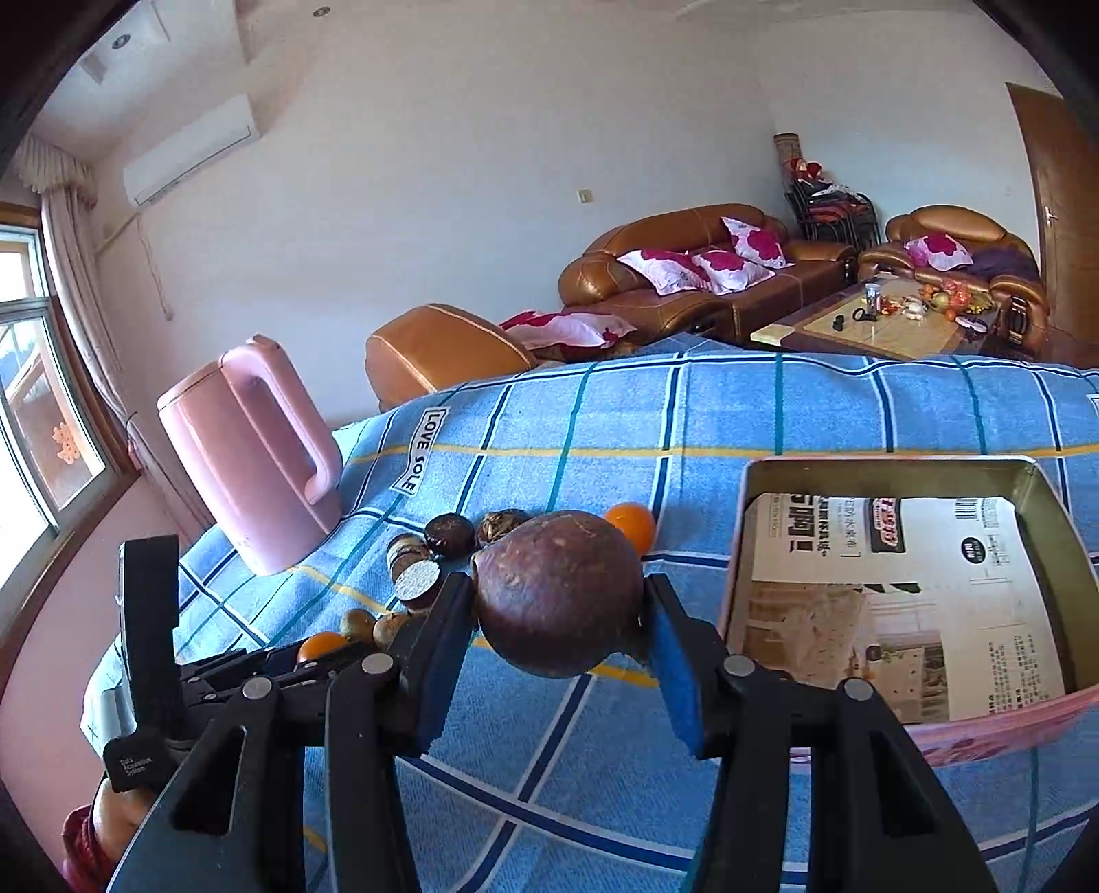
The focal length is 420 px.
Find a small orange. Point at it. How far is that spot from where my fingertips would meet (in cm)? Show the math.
Where the fingertips would meet: at (557, 589), depth ≈ 12.9 cm
Small orange: at (639, 522), depth ≈ 23.7 cm
Ahead = object depth - fingertip depth = 23.7 - 12.9 = 10.8 cm
Right of the fingertips ≈ 4.7 cm
Down from the fingertips ≈ -0.8 cm
Distance = √(ahead² + right² + down²) = √(10.8² + 4.7² + (-0.8)²) = 11.8 cm
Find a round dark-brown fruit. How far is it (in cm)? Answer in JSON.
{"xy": [558, 587], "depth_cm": 9.8}
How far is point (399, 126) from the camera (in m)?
1.610
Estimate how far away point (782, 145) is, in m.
2.693
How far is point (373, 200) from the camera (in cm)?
173.5
